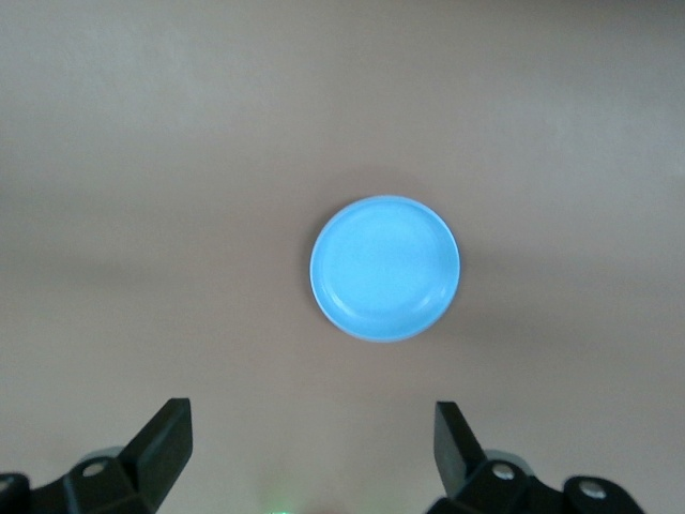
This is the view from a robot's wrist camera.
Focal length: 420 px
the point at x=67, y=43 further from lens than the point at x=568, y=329 no
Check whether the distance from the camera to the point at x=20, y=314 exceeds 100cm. no
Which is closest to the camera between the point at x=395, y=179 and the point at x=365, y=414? the point at x=395, y=179
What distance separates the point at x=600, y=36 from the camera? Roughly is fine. 51cm
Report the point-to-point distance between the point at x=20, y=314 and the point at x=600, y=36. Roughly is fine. 85cm
